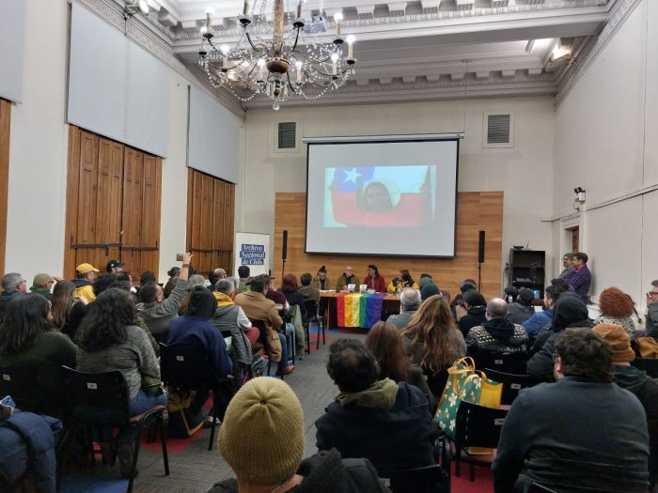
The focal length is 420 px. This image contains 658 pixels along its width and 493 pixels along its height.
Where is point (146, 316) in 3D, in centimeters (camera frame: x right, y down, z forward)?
(-156, 60, 359)

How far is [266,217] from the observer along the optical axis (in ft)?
36.4

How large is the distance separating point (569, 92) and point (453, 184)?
2799 millimetres

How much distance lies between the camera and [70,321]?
3.12 metres

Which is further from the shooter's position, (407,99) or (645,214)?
(407,99)

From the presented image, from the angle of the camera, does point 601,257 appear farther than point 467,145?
No

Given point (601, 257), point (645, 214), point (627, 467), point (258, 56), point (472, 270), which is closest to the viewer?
point (627, 467)

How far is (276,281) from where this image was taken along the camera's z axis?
10.8 metres

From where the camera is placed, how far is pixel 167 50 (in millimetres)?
7758

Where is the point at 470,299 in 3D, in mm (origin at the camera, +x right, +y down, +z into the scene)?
(1323, 492, 3945)

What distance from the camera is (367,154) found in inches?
383

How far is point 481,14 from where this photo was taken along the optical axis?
6.89 m

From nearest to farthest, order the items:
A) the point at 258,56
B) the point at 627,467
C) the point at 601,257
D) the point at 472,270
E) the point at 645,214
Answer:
the point at 627,467, the point at 645,214, the point at 601,257, the point at 258,56, the point at 472,270

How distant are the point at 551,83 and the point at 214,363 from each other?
9.48 metres

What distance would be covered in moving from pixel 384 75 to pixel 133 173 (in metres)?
5.84

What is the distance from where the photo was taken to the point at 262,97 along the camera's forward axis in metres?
10.7

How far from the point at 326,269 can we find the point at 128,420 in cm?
794

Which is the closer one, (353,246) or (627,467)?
(627,467)

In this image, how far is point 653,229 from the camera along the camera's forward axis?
190 inches

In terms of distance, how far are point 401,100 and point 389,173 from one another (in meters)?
1.95

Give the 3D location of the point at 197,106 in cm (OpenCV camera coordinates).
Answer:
(-273, -291, 877)

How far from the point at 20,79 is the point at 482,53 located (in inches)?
309

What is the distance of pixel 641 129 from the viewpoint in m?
5.27
